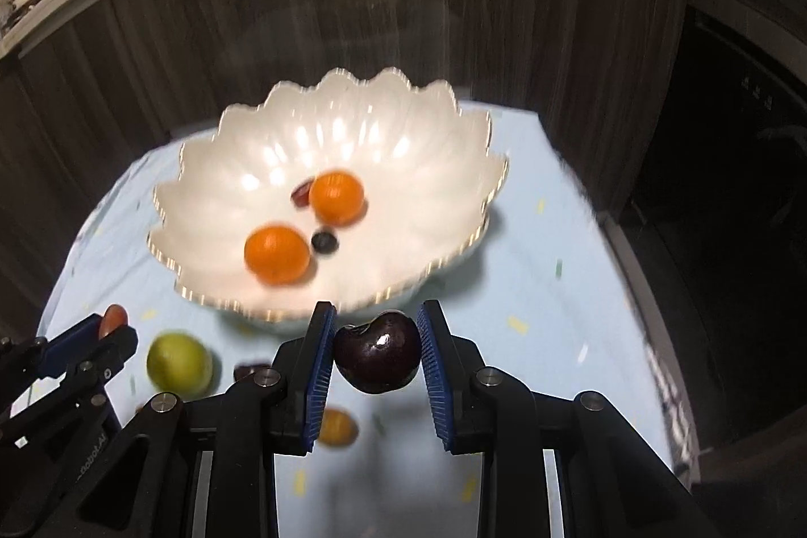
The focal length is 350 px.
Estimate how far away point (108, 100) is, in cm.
52.9
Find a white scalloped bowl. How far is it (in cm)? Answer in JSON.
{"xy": [420, 157], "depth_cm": 32.7}
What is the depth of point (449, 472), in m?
0.158
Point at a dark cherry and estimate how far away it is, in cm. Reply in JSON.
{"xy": [378, 355], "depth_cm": 10.1}
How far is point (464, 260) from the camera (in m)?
0.245
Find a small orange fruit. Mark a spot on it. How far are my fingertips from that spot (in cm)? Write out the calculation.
Where the fingertips would meet: at (379, 316), depth ≈ 12.9 cm
Small orange fruit: at (278, 255), depth ≈ 23.4 cm
Ahead = object depth - fingertip depth = 23.4 - 12.9 = 10.5 cm
Right of the fingertips ≈ -6.9 cm
Down from the fingertips ≈ -1.2 cm
Straight-line distance = √(ahead² + right² + down²) = √(10.5² + (-6.9)² + (-1.2)²) = 12.6 cm
